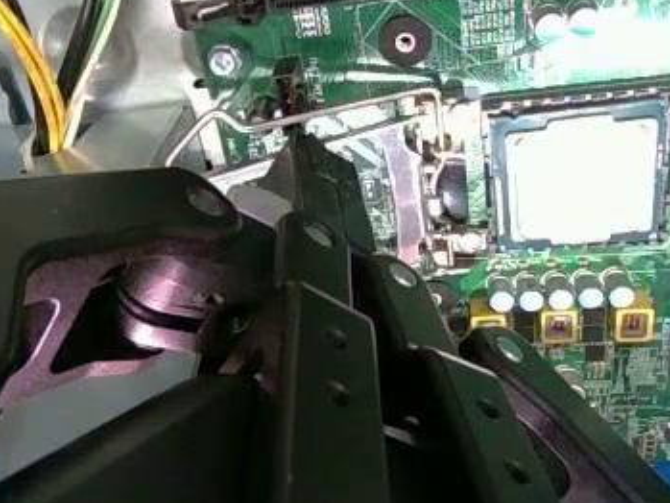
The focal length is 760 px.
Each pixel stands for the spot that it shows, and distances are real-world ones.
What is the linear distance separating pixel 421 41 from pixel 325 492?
0.421 feet

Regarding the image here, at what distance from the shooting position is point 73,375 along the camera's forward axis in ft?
0.336

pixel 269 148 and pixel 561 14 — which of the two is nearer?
pixel 561 14

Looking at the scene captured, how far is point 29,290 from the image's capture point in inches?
3.44

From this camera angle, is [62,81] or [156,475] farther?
[62,81]

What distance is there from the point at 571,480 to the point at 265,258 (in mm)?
55

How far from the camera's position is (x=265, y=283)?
112 mm

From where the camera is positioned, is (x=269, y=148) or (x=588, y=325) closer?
(x=269, y=148)

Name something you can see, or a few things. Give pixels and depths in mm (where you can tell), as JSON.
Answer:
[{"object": "cpu", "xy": [578, 169], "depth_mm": 183}, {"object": "wire lever", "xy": [214, 116]}]

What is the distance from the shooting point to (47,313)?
0.096 m

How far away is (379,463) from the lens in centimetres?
7.9

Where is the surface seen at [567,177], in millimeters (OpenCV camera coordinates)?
(54, -17, 184)

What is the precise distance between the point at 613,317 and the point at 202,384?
5.87 inches

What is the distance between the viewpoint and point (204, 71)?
0.185 metres

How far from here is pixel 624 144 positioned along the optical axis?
17.8cm

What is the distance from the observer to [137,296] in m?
0.112

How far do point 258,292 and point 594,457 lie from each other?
0.052 metres

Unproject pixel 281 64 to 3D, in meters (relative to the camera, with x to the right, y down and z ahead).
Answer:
(-0.013, -0.045, 0.180)
